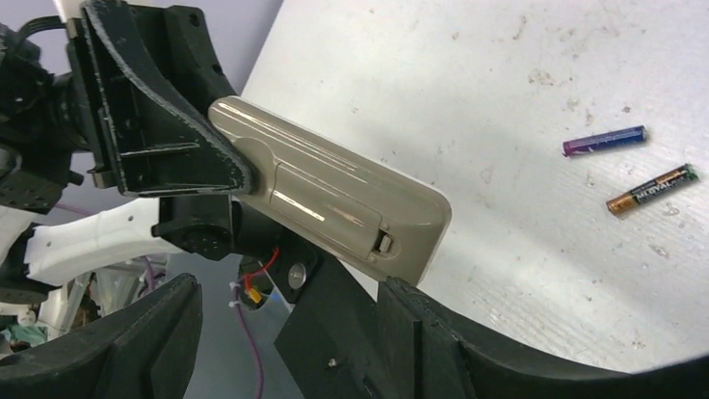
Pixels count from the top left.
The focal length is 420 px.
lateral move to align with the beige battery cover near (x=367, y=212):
right: 32 mm
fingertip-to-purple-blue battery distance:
241 mm
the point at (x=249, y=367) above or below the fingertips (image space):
below
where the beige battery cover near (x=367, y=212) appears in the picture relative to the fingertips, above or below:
above
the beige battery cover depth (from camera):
173 mm
